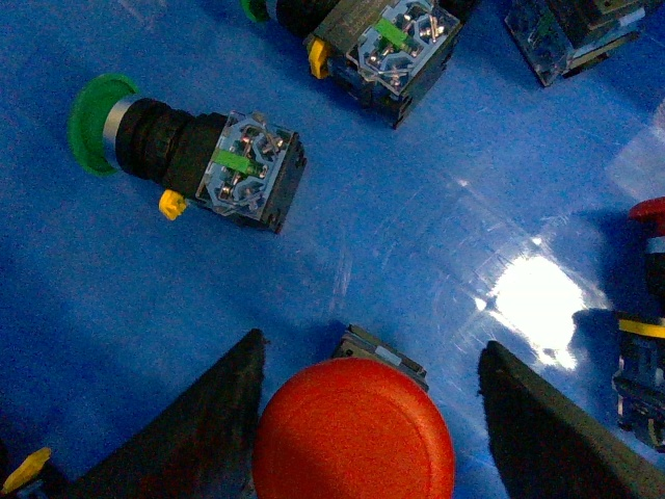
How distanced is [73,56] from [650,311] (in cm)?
25.6

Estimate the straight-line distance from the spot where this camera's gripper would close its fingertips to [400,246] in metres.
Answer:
0.067

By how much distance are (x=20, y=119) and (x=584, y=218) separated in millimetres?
240

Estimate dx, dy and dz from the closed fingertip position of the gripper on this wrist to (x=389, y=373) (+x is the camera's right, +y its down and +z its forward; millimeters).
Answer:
(2, 1, -22)

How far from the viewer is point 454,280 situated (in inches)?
6.19

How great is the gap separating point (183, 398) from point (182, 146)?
96 mm

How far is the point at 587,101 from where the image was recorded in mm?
159

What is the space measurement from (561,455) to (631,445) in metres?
0.100

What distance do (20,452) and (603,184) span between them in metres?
0.248

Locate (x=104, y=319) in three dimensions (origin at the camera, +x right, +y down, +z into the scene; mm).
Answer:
(-93, 26, 168)

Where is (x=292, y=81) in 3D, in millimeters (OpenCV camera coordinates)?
(-16, -72, 172)

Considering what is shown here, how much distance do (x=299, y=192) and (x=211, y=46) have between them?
7.6cm

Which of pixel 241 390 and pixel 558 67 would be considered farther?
pixel 558 67

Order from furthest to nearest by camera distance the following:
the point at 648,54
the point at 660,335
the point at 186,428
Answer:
1. the point at 648,54
2. the point at 660,335
3. the point at 186,428

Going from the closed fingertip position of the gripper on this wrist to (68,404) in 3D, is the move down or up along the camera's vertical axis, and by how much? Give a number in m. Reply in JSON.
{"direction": "down", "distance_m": 0.039}

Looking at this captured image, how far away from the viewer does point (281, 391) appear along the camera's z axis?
0.271ft

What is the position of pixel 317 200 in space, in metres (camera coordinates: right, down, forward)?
(-0.006, -0.022, 0.166)

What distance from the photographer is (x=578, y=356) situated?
148 millimetres

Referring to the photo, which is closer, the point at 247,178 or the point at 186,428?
the point at 186,428

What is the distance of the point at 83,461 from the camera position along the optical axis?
0.160 m

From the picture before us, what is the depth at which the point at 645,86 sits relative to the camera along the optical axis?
15.7 cm

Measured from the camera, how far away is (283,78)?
172 mm

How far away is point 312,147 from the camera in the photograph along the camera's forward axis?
0.168 meters

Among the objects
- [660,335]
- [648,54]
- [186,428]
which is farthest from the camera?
[648,54]

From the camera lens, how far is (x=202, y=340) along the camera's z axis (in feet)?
0.535

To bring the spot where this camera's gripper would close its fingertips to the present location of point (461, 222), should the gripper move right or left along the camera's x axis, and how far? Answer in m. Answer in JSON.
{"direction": "right", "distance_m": 0.041}

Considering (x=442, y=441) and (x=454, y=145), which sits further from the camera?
(x=454, y=145)
